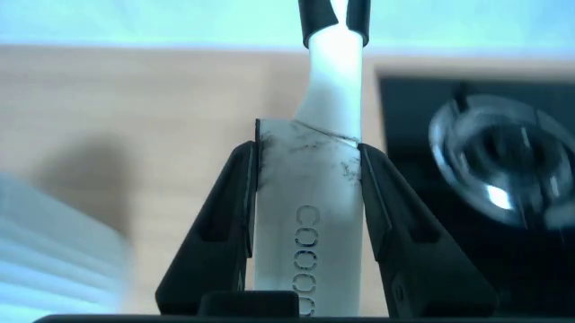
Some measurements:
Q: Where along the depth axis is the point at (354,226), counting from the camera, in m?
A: It's 0.120 m away.
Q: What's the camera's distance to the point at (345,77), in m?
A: Its depth is about 0.130 m.
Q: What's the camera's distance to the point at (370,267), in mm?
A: About 364 mm.
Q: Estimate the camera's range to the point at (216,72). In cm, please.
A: Close to 62.5 cm.
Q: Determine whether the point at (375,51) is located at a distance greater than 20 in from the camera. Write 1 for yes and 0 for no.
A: 1
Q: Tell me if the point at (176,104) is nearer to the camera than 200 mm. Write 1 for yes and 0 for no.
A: 0
